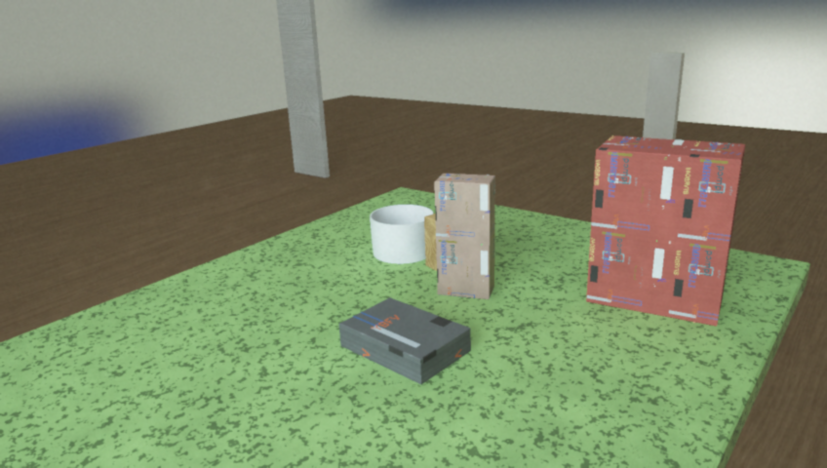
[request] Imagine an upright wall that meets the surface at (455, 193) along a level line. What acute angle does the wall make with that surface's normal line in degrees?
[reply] 90
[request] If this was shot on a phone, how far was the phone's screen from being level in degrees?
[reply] 69
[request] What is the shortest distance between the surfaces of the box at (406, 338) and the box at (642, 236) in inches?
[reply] 6.2
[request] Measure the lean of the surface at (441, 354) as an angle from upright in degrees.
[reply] 1
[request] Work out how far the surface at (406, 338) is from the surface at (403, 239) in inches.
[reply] 8.9
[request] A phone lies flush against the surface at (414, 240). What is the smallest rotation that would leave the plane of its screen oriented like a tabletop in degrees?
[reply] 89
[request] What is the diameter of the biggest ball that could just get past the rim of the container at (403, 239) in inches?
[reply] 3.0
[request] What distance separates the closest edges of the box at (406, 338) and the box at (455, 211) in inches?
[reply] 2.8
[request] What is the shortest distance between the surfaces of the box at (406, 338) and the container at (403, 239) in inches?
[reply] 5.6
